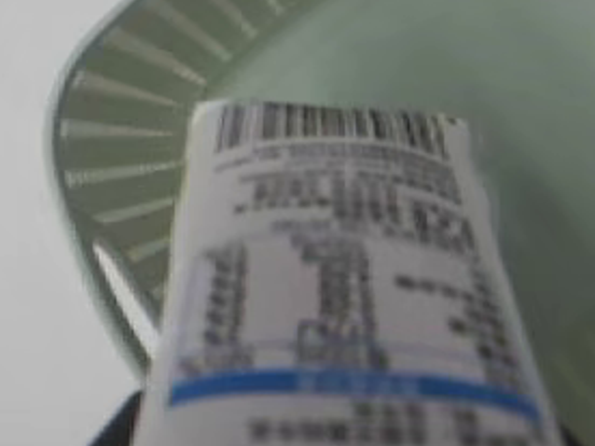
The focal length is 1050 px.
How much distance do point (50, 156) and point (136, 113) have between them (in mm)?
49

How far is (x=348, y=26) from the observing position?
0.324 m

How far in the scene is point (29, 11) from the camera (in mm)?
337

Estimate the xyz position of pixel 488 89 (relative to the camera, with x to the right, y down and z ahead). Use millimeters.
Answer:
(59, -41, 325)

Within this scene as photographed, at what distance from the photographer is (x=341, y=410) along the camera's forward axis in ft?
0.276

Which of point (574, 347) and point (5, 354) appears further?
point (5, 354)

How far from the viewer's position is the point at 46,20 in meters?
0.337

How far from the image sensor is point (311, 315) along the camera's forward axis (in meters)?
0.095

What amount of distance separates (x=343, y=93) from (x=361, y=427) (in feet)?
0.823

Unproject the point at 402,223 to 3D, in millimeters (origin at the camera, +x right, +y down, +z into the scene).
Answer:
(11, 0, 111)

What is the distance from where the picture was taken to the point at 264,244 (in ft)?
0.345

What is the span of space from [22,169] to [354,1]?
118 mm

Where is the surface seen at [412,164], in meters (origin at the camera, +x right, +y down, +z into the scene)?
(0.014, -0.007, 0.124)

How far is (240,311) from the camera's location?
0.095 m

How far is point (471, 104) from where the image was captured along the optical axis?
0.325m

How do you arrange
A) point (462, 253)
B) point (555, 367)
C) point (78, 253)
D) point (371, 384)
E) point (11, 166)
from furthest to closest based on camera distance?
point (11, 166) > point (555, 367) > point (78, 253) > point (462, 253) > point (371, 384)

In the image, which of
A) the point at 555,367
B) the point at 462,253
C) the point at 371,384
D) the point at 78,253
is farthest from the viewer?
the point at 555,367

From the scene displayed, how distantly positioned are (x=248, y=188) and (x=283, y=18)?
213mm

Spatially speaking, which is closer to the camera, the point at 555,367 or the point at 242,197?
the point at 242,197

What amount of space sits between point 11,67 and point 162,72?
0.074 m

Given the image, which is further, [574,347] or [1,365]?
[1,365]

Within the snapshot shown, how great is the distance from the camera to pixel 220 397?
8.6 cm

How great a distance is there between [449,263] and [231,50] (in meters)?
0.222
